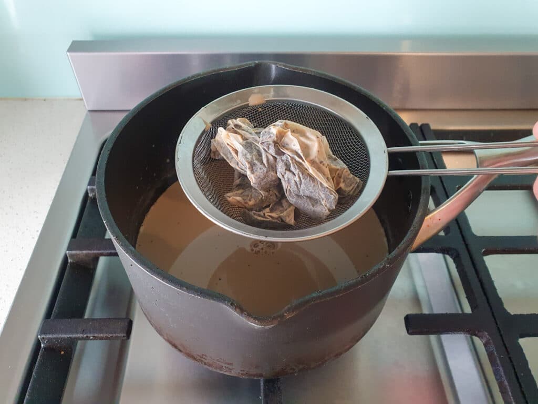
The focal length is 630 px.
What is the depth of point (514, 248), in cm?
35.3
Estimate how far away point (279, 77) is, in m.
0.367
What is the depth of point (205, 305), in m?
0.265
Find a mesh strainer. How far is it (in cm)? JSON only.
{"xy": [277, 108], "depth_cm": 37.0}
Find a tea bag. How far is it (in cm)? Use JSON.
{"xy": [301, 167], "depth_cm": 32.8}
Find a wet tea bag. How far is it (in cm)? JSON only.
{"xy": [246, 153], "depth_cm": 33.5}
